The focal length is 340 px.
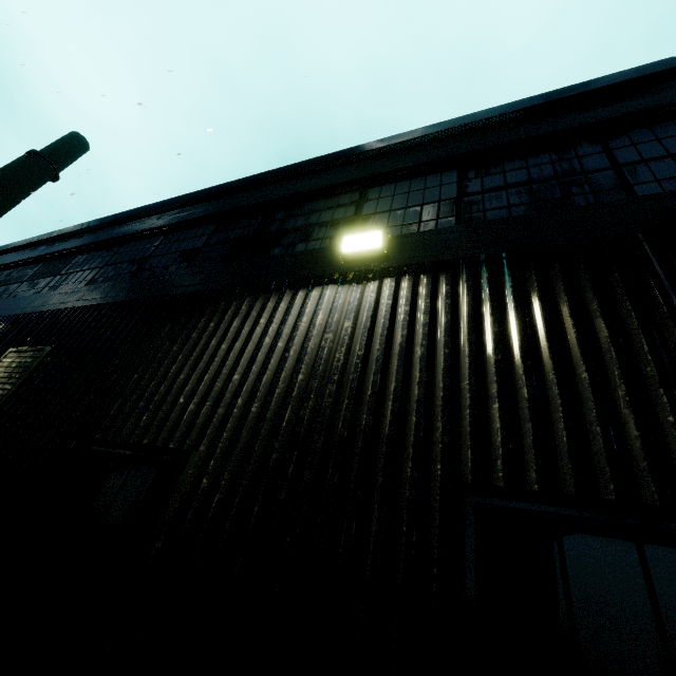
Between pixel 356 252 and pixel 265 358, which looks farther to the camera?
pixel 356 252

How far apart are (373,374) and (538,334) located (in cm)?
116

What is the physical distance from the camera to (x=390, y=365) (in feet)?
8.38

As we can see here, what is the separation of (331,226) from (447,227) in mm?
1638

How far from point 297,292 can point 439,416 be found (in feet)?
6.56

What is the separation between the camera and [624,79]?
148 inches

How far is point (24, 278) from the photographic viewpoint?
24.8ft

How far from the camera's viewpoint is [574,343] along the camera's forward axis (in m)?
2.18

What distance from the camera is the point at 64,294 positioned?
573 centimetres

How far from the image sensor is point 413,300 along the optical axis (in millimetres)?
2898

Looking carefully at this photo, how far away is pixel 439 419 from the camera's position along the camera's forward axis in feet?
7.09

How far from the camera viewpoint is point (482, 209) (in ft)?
11.8

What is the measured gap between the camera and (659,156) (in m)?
3.20

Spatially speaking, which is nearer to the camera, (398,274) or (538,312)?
(538,312)

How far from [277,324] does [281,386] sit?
749 mm

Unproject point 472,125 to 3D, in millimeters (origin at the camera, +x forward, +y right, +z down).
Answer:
(4398, 1753, -2770)

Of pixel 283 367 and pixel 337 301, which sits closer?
pixel 283 367

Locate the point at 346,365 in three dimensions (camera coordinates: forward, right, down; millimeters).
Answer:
(2693, 72, 223)

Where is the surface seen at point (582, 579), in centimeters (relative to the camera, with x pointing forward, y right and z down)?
(160, 116, 114)

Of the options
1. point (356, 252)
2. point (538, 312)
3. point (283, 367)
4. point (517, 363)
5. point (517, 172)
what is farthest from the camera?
point (517, 172)

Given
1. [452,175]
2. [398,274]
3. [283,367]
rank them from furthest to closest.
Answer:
[452,175]
[398,274]
[283,367]

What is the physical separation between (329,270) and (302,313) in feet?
1.99

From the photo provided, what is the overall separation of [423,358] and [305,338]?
1085 mm
